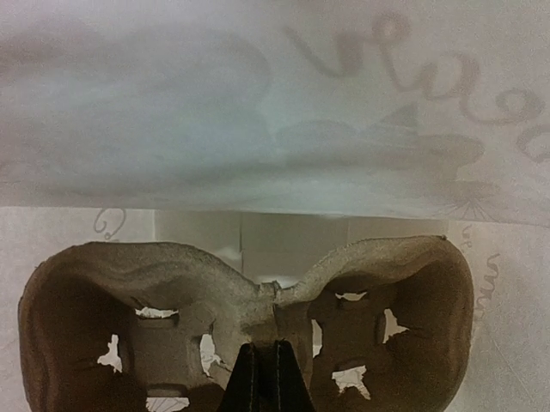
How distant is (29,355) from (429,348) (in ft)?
0.58

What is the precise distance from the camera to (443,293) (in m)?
0.11

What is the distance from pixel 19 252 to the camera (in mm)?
222

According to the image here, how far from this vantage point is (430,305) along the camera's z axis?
119 millimetres

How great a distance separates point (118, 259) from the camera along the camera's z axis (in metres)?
0.10

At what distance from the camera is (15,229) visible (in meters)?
0.22

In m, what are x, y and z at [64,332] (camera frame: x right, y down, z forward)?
(-0.088, 0.054, 0.098)

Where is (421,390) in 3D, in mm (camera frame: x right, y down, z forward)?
(75, 90, 113)

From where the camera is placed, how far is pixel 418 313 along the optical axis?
0.411 ft

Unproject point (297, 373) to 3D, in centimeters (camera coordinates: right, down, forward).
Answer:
(0.8, 4.6, 7.2)

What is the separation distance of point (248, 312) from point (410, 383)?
0.320 feet

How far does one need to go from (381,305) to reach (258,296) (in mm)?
75

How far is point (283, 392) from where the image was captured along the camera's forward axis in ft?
0.21

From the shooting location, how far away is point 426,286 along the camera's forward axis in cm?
12.0

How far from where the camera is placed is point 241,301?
9.5 centimetres

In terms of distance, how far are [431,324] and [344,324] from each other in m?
0.04
